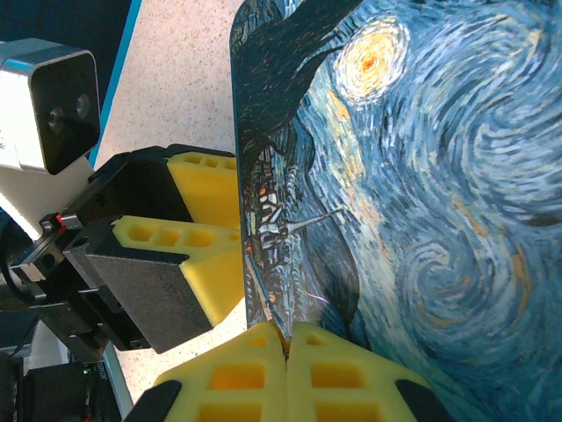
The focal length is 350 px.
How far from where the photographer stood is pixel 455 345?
0.235 feet

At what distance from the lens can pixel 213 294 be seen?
0.429 ft

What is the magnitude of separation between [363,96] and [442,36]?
2.3 centimetres

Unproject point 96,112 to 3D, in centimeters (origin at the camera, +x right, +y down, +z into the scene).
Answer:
(-8.2, -4.5, 15.1)

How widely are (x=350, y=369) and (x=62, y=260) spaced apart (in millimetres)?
129

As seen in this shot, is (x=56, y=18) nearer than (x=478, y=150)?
No

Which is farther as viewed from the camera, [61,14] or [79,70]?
[61,14]

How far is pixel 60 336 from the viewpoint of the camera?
0.480ft

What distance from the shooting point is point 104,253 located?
12.3 centimetres

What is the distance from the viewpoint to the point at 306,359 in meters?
0.071

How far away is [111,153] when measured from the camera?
46.7 centimetres

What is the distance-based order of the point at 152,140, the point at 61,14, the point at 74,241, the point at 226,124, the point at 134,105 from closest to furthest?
the point at 74,241 < the point at 226,124 < the point at 152,140 < the point at 134,105 < the point at 61,14

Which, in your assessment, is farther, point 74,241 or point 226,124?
point 226,124

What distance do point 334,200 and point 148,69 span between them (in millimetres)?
392

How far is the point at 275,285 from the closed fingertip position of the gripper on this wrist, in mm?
21

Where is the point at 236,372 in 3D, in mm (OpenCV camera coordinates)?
(-10, 33, 72)

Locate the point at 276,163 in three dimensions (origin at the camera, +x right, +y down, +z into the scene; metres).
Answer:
(-0.002, -0.017, 0.116)

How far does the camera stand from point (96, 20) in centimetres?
50.2

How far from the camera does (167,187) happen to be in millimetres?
187

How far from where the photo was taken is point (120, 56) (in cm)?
50.8

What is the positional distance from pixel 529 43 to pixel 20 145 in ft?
0.505

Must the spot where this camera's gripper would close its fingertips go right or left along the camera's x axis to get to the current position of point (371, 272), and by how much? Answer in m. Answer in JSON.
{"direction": "right", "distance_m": 0.021}

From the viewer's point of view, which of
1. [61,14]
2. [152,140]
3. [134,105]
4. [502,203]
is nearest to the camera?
[502,203]

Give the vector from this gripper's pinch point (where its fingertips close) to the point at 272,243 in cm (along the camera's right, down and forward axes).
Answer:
(-0.5, -2.5, 1.9)

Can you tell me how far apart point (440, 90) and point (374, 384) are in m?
0.065

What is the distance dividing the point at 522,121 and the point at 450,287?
3.6 cm

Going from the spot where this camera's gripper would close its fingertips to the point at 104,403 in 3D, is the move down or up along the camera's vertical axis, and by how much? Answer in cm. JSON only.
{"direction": "down", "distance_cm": 17.0}
